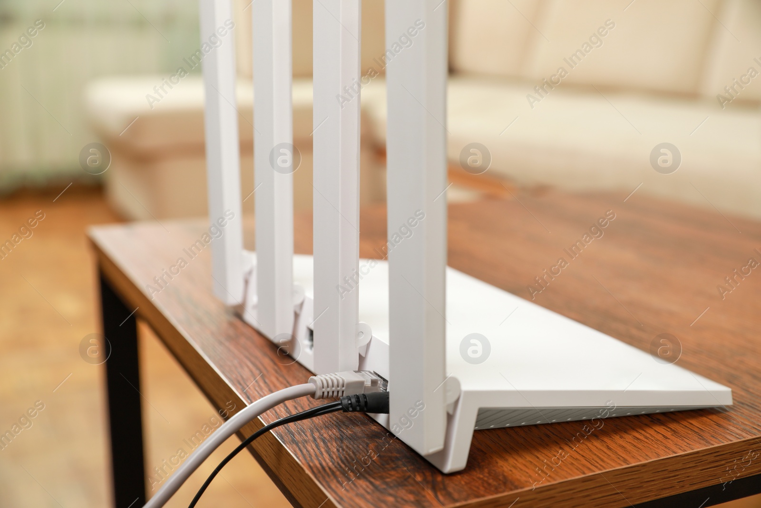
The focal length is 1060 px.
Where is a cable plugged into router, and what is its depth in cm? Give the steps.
Position in the image: (347, 384)
Opposite edges: (310, 383), (387, 382)
Size in the image = √((387 - 310)² + (383 - 382)²) = 77 px
Physical size ≈ 3.6 cm
Depth = focal length · physical size / size in the image = 1060 · 3.6 / 77 = 49.6 cm
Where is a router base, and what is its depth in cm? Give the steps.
Position in the image: (512, 362)
Opposite edges: (246, 304), (729, 403)
Size in the image = √((729 - 246)² + (403 - 304)²) = 493 px
Physical size ≈ 23.5 cm
Depth = focal length · physical size / size in the image = 1060 · 23.5 / 493 = 50.5 cm
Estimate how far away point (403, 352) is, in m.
0.445
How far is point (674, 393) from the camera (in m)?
0.507
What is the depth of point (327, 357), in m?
0.519
